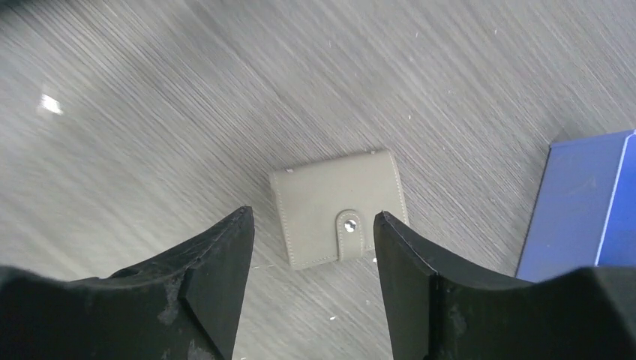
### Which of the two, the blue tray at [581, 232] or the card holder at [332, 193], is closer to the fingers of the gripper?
The card holder

